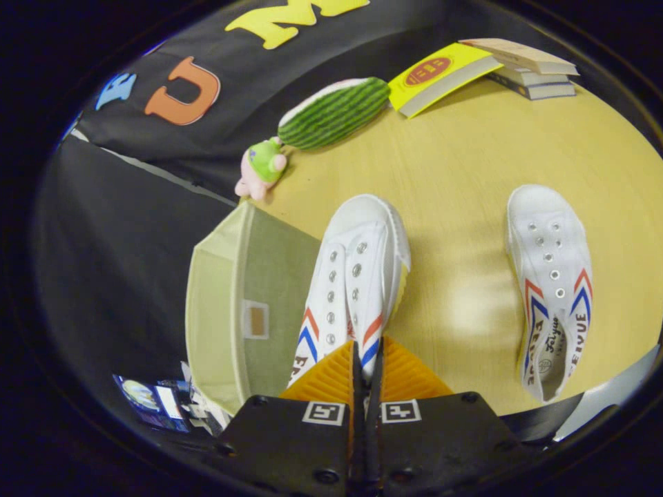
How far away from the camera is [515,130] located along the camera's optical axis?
203mm

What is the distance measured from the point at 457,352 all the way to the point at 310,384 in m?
0.197

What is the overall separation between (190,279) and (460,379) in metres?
0.439

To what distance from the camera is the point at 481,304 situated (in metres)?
0.198

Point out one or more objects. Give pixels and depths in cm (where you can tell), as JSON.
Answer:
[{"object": "pale-green fabric box", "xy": [238, 311], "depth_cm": 18.7}, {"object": "wooden table", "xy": [465, 173], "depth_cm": 25.5}, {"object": "white canvas shoe", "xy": [356, 277]}]

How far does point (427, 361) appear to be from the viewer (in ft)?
0.707

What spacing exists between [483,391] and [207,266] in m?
0.473

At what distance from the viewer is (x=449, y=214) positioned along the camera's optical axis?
0.258 meters

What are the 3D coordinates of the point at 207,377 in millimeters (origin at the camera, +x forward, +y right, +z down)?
(268, -224, 248)

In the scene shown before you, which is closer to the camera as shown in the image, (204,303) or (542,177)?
(542,177)

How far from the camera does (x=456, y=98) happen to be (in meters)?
0.294

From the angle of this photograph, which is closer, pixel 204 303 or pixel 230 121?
pixel 204 303

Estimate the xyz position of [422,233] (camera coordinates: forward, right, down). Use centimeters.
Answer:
(27.7, 11.9, -2.3)

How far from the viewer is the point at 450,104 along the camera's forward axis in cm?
30.2

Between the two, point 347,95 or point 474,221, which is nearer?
point 474,221

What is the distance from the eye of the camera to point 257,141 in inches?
28.35

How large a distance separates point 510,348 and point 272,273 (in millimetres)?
280

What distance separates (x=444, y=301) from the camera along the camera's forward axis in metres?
0.229
